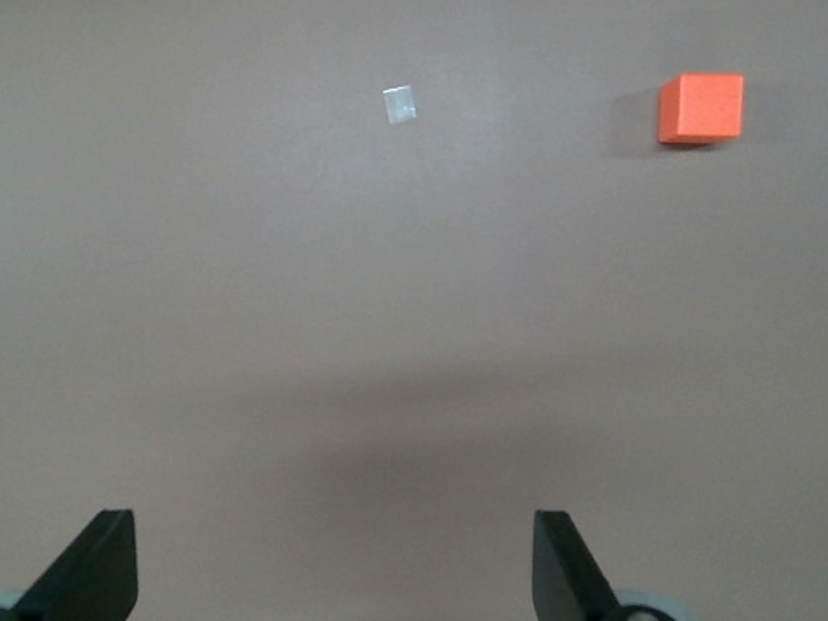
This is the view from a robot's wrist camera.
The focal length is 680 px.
How wide is the orange block, so I know how far to open the claw? Side to side, the width of the orange block is about 0.061 meters.
Say the depth of the orange block. The camera sees the orange block at a depth of 0.525 meters.
